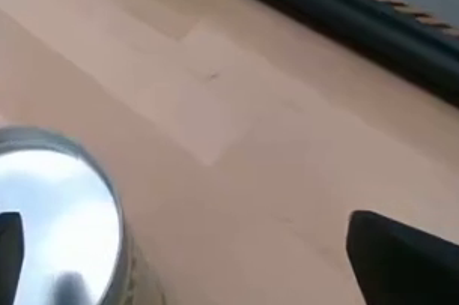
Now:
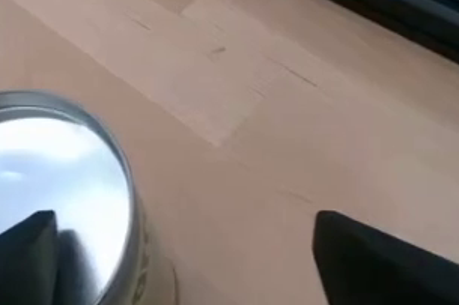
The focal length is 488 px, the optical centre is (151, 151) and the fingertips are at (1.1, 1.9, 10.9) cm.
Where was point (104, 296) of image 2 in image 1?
out of view
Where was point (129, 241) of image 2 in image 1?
[118, 265]
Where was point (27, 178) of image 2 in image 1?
[31, 203]
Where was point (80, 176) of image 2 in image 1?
[75, 203]
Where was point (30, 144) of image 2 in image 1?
[33, 174]
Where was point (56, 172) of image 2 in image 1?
[56, 198]
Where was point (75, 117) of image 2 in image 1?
[70, 150]
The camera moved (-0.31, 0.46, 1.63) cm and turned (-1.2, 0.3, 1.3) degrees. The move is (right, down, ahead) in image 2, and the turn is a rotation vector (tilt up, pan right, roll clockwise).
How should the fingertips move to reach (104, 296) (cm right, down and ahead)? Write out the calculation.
Match in image 1: out of view, so can't triangulate
Depth by eye ~ 10.2 cm
Right of the camera = (x - centre x) * depth / focal length = (104 - 151) * 10.2 / 488 = -1.0 cm
Down from the camera = (y - centre y) * depth / focal length = (296 - 151) * 10.2 / 488 = 3.0 cm
From the fingertips = (right, down, depth) - fingertips = (-1.0, 3.0, 10.2) - (1.1, 1.9, 10.9) = (-2.1, 1.1, -0.7) cm
Between the fingers? maybe
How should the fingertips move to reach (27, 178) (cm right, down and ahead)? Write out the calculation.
Match in image 1: (31, 203)
Lens distortion: small, but the shift is too small to rely on once the turn is undone
Depth by eye ~ 11.6 cm
Right of the camera = (x - centre x) * depth / focal length = (27 - 151) * 11.6 / 488 = -2.9 cm
Down from the camera = (y - centre y) * depth / focal length = (178 - 151) * 11.6 / 488 = 0.6 cm
From the fingertips = (right, down, depth) - fingertips = (-2.9, 0.6, 11.6) - (1.1, 1.9, 10.9) = (-4.0, -1.3, 0.7) cm
Between the fingers? maybe
